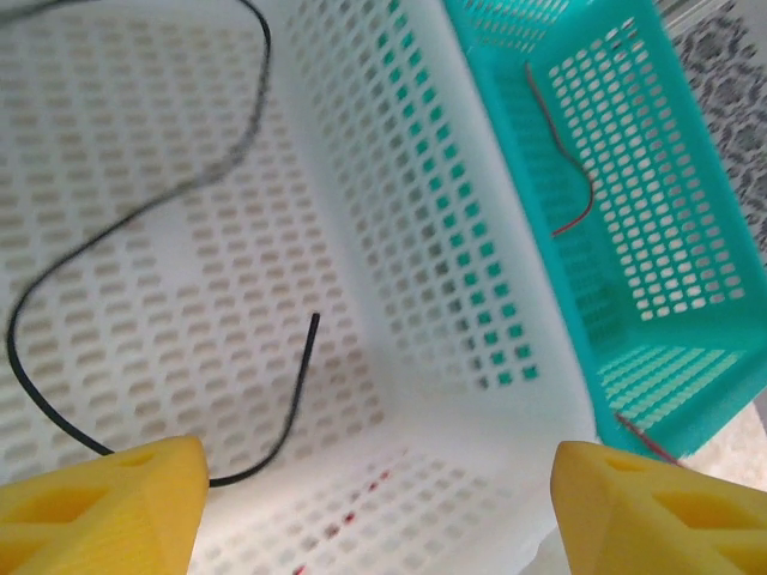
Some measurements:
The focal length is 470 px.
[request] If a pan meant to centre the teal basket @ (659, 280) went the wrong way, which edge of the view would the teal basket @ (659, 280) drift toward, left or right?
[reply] right
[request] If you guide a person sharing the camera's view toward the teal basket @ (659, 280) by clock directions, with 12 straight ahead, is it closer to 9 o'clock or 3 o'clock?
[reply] 3 o'clock
